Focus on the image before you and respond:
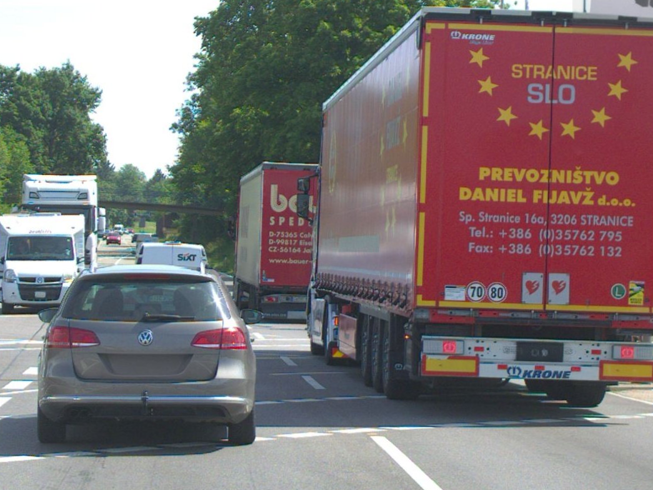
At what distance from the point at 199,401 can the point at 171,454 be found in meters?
0.83

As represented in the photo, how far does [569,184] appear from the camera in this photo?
2053cm

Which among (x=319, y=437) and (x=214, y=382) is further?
(x=319, y=437)

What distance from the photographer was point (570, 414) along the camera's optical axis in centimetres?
2192

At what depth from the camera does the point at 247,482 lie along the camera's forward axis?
14593 millimetres

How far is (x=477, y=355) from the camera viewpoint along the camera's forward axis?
67.9 ft

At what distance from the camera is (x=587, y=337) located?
75.3 ft

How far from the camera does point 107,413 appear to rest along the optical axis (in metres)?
16.1

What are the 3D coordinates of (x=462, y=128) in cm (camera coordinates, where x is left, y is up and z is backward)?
(-129, 110, -2049)

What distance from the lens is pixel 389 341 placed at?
26.3 meters

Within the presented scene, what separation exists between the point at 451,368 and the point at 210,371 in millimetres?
5066

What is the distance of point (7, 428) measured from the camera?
18933 mm

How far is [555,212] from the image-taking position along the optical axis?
20.5 metres

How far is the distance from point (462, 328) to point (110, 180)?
4807 cm

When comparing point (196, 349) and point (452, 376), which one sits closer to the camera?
point (196, 349)

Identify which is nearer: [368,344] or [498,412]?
[498,412]

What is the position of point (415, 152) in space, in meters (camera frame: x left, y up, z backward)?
(-0.94, 0.98, -22.81)

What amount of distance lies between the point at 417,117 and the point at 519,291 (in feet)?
10.3

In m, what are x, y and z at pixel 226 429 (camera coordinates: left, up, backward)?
(0.78, -1.43, -16.65)

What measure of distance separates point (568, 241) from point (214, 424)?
218 inches

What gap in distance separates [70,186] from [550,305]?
48.5 meters

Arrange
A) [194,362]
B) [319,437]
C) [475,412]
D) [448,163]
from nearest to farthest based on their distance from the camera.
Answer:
[194,362] → [319,437] → [448,163] → [475,412]

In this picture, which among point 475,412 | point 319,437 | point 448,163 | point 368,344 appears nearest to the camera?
point 319,437
